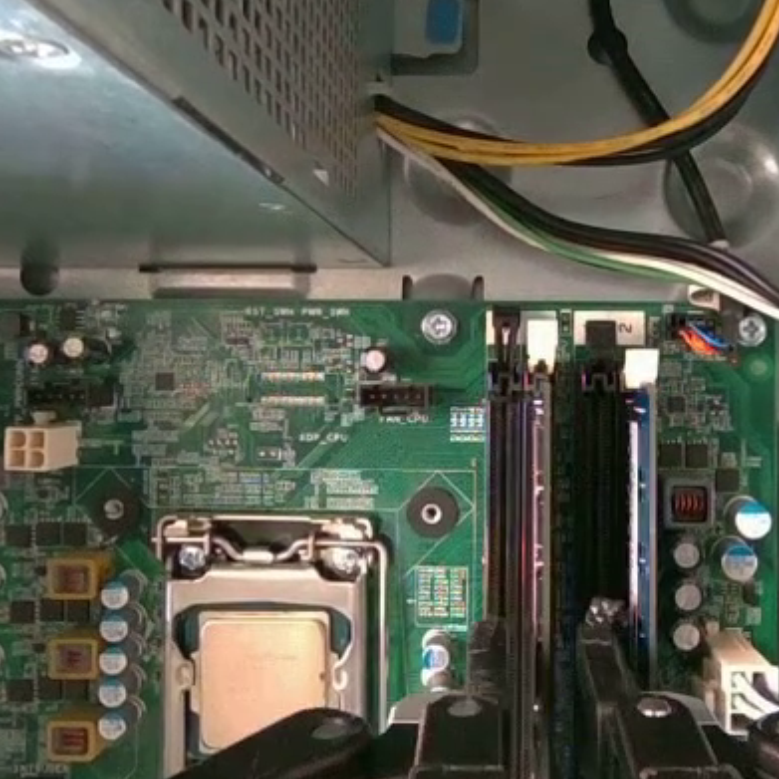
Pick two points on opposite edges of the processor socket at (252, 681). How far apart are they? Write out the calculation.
True size ≈ 3.1 cm
Endpoints: (194, 681), (329, 681)
Apparent size = 329 - 194 = 135 px
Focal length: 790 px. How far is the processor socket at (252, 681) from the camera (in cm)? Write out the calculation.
Distance = focal length · true size / apparent size = 790 · 3.1 / 135 = 18.1 cm
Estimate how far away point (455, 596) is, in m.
0.183
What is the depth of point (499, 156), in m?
0.164
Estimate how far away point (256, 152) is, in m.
0.094
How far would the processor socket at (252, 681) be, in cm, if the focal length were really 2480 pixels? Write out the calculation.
Distance = focal length · true size / apparent size = 2480 · 3.1 / 135 = 56.9 cm
